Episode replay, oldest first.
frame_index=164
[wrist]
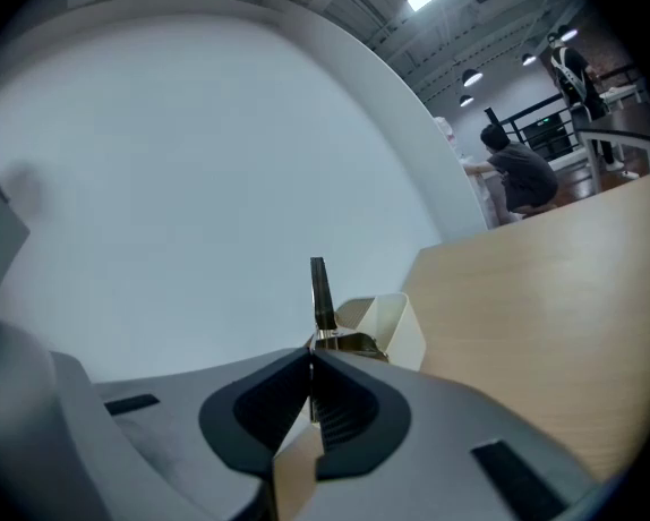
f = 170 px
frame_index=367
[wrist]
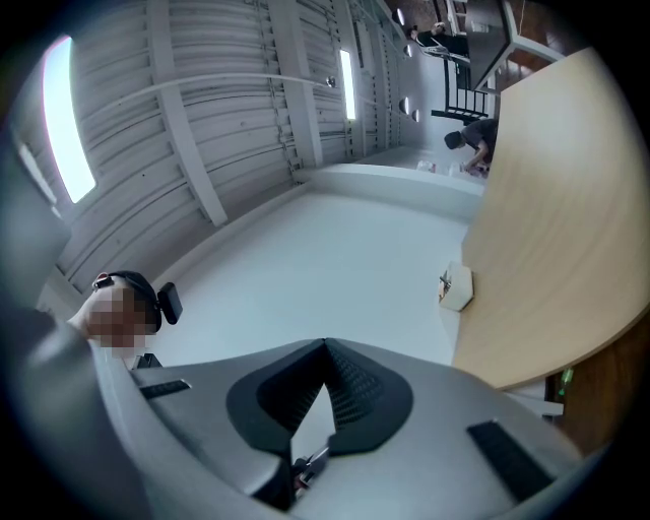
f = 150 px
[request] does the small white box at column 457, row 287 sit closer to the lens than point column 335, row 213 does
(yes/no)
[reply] yes
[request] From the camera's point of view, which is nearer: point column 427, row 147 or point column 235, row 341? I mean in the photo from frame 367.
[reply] point column 235, row 341
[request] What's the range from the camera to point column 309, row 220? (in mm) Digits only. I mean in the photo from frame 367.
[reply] 1237
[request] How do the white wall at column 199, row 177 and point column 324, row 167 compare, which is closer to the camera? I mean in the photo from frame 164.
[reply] white wall at column 199, row 177
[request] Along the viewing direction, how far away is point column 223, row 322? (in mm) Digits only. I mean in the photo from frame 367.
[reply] 639
